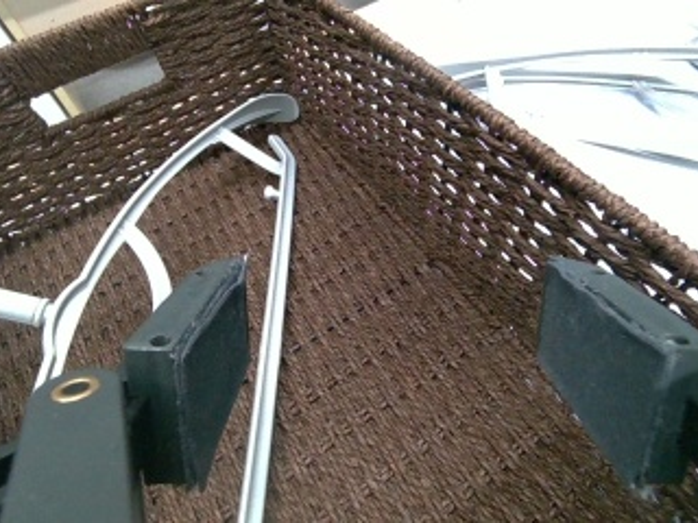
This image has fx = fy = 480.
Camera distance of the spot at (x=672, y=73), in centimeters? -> approximately 36.4 centimeters
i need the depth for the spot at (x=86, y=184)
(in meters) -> approximately 0.327 meters
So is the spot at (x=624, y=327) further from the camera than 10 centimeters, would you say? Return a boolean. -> false
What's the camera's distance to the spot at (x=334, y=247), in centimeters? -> approximately 29.2 centimeters
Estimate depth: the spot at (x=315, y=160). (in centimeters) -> approximately 33.9 centimeters
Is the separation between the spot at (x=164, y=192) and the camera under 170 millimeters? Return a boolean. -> false
